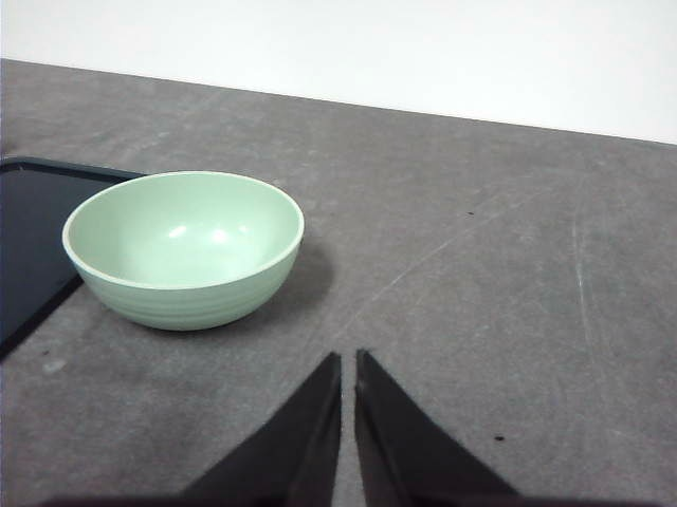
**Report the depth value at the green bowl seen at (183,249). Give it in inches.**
14.0

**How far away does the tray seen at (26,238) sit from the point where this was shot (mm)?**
351

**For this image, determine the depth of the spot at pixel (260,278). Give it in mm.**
262

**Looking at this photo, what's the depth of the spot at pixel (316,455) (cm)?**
7.9

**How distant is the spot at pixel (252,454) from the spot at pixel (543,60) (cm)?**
69.1

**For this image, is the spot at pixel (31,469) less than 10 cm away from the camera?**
Nope.

